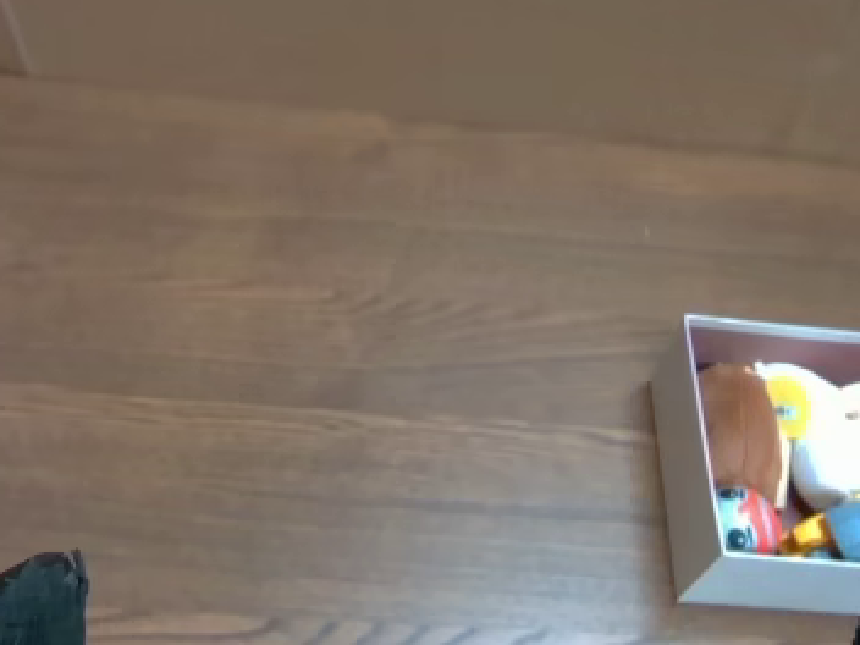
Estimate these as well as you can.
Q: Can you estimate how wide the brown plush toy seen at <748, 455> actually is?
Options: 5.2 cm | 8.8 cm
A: 5.2 cm
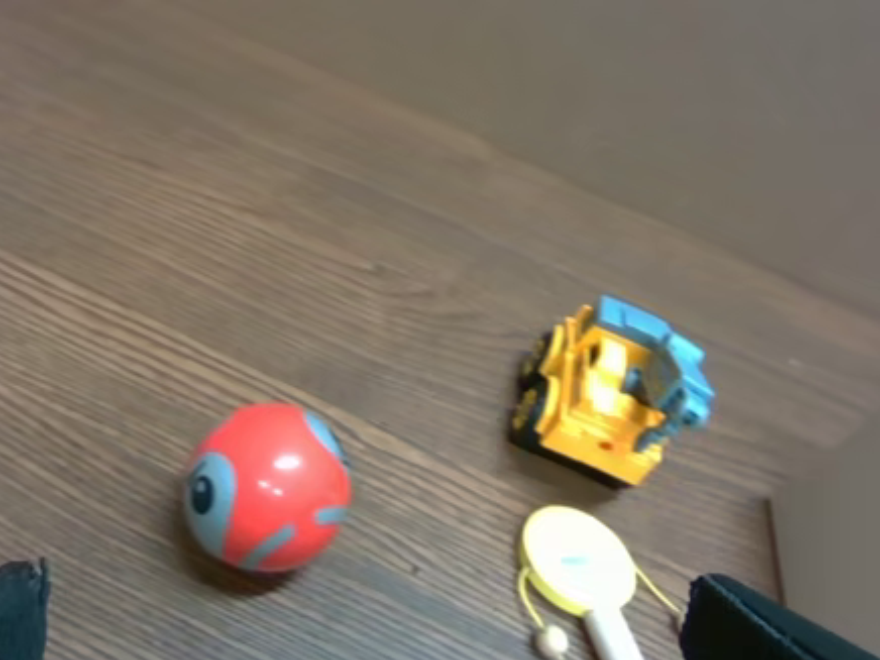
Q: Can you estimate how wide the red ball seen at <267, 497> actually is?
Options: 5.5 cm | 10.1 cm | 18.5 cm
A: 5.5 cm
